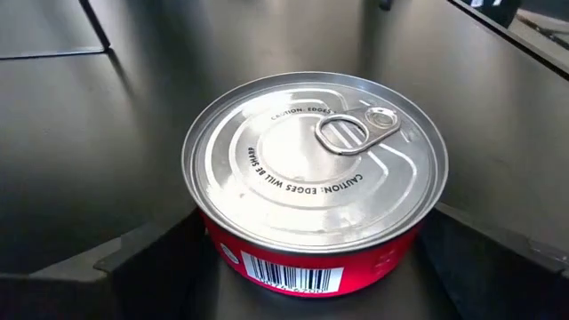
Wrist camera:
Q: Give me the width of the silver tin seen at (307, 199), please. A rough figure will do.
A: roughly 3 inches
